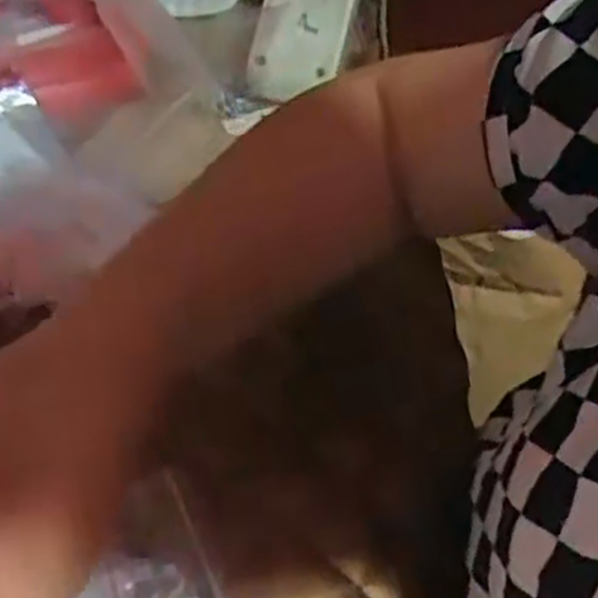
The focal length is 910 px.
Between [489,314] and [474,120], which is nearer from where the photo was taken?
[474,120]

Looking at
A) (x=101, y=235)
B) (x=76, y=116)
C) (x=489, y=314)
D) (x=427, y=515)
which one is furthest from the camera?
(x=489, y=314)

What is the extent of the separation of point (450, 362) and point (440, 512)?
0.082 m

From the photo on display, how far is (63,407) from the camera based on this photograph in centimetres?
25.4

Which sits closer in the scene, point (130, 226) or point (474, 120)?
point (474, 120)

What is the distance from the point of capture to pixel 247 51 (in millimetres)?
598

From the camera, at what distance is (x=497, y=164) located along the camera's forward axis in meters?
0.351

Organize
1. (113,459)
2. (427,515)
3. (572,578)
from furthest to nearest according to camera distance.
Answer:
(427,515), (572,578), (113,459)

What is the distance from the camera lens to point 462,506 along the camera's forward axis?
1.521 feet

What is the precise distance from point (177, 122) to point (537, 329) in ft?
1.334

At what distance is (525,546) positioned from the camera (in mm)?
341

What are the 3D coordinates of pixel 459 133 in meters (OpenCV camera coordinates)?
(0.067, -0.069, 0.375)

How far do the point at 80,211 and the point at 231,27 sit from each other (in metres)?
0.173

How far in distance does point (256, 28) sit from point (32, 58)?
143 mm

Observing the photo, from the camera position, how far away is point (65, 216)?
54.6 cm

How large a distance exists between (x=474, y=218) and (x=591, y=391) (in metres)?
0.108

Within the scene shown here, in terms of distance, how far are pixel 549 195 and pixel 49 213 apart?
1.044 ft

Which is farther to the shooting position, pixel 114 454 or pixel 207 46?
pixel 207 46

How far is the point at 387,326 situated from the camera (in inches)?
18.84

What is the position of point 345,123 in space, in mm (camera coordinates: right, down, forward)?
(20, -76, 392)

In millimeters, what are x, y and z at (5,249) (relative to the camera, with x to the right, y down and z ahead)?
(-165, -28, 524)

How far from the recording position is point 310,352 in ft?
1.537

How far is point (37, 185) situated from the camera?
0.562 metres
